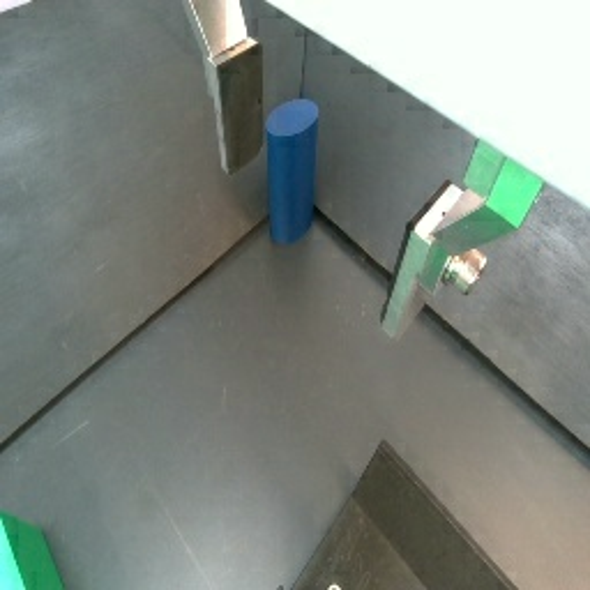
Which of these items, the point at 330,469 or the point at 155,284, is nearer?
the point at 330,469

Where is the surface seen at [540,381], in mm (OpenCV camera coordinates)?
(204, 51, 288)

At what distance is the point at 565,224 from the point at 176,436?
0.34 metres

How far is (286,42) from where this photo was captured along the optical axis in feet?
1.28

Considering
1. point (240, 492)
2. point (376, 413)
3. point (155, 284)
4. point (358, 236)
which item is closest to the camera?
point (240, 492)

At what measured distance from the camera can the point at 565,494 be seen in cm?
26.9

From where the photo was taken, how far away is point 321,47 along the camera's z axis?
1.306 feet

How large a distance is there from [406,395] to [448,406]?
0.03m

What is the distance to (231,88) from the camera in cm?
12.1

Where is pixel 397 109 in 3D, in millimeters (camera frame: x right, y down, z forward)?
(108, -139, 353)

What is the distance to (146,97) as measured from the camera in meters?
0.32

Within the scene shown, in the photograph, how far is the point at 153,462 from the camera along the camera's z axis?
11.02 inches

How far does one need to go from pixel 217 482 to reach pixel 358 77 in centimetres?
32.3

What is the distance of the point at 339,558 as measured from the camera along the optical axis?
243 mm

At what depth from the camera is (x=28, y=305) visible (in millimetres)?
285

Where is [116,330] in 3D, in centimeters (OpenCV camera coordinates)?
(-15.3, 2.2, 32.0)

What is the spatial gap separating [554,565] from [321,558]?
0.16 m

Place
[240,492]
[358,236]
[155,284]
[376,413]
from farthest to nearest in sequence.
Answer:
[358,236], [155,284], [376,413], [240,492]

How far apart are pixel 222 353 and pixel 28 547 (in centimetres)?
16.5

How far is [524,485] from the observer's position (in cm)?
27.2

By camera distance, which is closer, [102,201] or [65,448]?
[65,448]

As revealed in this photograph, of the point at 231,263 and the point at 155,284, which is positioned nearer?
the point at 155,284

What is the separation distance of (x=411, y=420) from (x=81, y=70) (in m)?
0.35
